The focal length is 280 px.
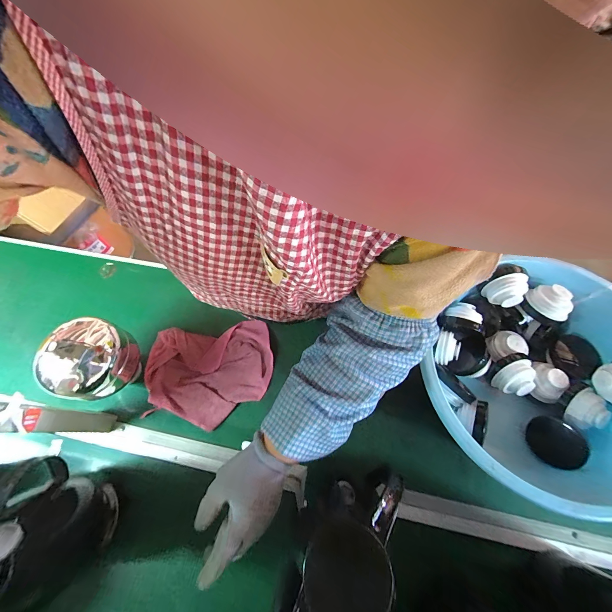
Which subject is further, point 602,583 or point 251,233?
point 602,583

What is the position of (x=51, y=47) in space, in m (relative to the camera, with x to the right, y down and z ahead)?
(-0.130, -0.132, 0.144)

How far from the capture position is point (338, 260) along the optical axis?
264mm

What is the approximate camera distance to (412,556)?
17.49 inches

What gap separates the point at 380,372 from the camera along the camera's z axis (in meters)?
0.324

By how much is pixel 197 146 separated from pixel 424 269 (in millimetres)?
194

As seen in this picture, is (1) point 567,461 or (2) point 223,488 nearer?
(2) point 223,488

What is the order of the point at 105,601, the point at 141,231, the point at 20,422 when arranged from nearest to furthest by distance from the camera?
the point at 141,231 → the point at 20,422 → the point at 105,601

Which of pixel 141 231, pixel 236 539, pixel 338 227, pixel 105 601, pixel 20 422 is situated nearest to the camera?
pixel 338 227

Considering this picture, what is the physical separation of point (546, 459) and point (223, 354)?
579mm

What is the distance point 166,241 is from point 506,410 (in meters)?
0.634

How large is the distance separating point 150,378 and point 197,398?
0.103 m

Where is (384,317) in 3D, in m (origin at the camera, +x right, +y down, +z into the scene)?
(0.085, 0.013, 0.307)

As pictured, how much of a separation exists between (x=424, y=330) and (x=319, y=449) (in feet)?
0.601

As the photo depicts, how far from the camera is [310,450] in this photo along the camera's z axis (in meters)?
0.329

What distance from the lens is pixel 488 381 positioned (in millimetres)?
500

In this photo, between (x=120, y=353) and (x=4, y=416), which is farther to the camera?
(x=120, y=353)

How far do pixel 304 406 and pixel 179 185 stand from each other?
0.254 metres

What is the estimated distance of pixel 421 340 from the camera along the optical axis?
11.93 inches

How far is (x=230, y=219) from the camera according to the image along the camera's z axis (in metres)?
0.238

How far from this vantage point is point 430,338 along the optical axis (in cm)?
30.8

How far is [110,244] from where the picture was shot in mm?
1374

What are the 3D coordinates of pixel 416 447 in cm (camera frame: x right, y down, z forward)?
(22.6, 29.1, 58.0)
